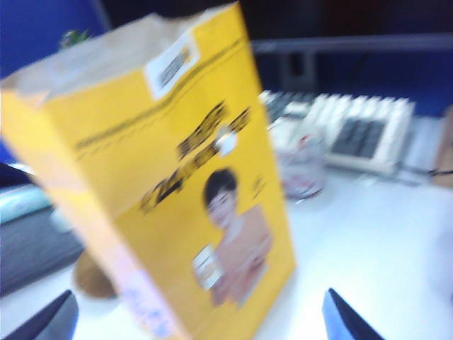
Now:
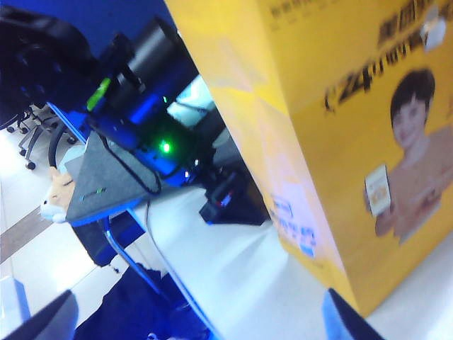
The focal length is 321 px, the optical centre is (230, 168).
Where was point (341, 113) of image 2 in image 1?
[159, 211]
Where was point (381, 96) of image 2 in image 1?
[193, 193]
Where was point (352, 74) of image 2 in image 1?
[162, 181]
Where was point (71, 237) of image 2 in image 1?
out of view
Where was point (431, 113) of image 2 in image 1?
[239, 198]
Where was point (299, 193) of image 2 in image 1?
[137, 282]
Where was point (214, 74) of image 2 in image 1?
[45, 180]
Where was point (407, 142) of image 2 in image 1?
[223, 224]
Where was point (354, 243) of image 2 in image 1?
[195, 318]
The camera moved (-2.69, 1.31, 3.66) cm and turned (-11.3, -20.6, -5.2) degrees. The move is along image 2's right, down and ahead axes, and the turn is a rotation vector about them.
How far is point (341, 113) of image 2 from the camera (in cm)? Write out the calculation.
In image 1: (159, 211)
Lens distortion: small
Without the rotation = (159, 211) rotated by (11.3, 20.6, 5.2) degrees = (275, 145)
Shift in x = 275 - 341 = -66 px
Pixels from centre = 275 - 230 = 45 px
Depth = (focal length * move right - pixels from centre * move ahead) / shift = (321 * (-2.69) - 45 * 3.66) / (-66) = (-863.49 - 164.7) / (-66) = -1028.19 / (-66) = 15.6 cm
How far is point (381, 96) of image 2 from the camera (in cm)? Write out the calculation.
In image 1: (193, 193)
Lens distortion: small
Without the rotation = (193, 193) rotated by (11.3, 20.6, 5.2) degrees = (311, 131)
Shift in x = 311 - 381 = -70 px
Pixels from centre = 311 - 230 = 81 px
Depth = (focal length * move right - pixels from centre * move ahead) / shift = (321 * (-2.69) - 81 * 3.66) / (-70) = (-863.49 - 296.46) / (-70) = -1159.95 / (-70) = 16.6 cm
